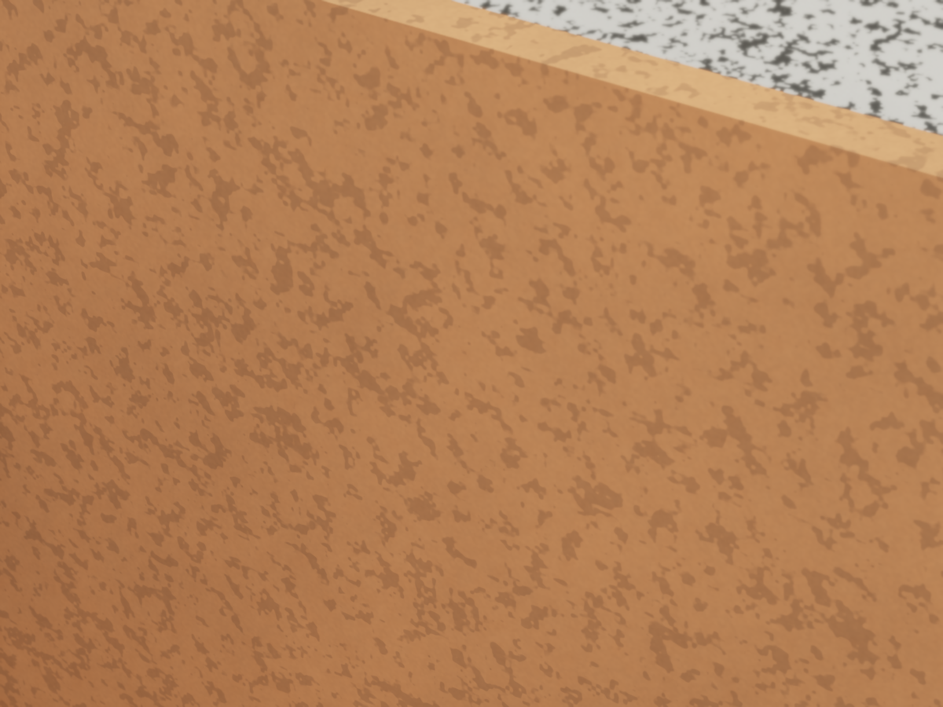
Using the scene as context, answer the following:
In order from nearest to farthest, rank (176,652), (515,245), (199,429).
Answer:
(515,245) → (199,429) → (176,652)

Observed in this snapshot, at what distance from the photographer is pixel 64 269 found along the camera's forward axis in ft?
0.96

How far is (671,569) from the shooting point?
25.5 cm

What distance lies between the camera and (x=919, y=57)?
0.58 m

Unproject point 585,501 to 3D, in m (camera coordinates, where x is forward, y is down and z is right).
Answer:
(0.258, 0.018, 0.014)

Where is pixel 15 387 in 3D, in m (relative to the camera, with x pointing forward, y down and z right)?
(0.315, 0.005, -0.068)

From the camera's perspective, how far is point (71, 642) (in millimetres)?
344

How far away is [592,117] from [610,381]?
0.03m

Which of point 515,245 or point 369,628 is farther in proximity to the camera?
point 369,628

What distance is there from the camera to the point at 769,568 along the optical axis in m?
0.25

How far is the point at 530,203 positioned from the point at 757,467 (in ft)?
0.13

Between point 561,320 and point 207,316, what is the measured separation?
0.192 ft

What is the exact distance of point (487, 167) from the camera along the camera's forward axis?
0.24m

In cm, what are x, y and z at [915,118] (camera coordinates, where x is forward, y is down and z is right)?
(55.6, -6.2, 11.7)

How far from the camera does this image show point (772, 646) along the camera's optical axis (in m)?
0.25

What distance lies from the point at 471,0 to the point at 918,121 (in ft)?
0.46

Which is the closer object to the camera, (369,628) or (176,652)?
(369,628)

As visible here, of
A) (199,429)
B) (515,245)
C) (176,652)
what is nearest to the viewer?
(515,245)

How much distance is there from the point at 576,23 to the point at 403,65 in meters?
0.37

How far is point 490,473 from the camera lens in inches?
10.42

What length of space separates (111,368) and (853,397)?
11.8 cm

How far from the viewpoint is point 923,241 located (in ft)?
0.69

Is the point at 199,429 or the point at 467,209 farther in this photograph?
the point at 199,429
